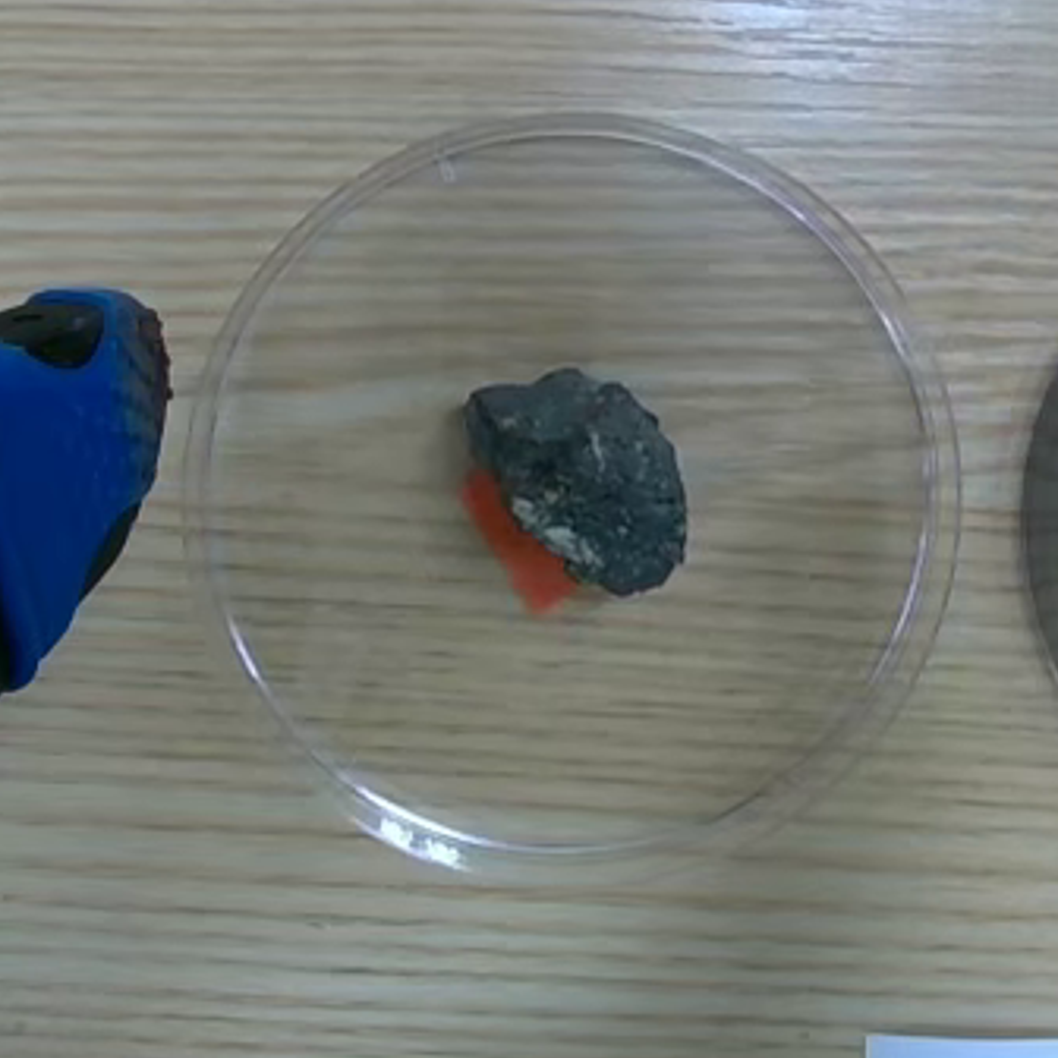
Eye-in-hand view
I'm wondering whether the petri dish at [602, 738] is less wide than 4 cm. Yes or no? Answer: no
